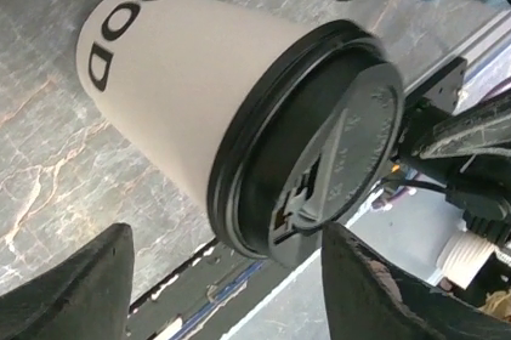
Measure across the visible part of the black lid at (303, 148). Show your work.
Actual size ≈ 7.9 cm
Edges: (232, 247), (379, 45)
Size in the image = √((379 − 232)² + (247 − 45)²) = 250 px
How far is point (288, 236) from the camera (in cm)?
16.9
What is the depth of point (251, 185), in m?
0.15
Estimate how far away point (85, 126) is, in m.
0.25
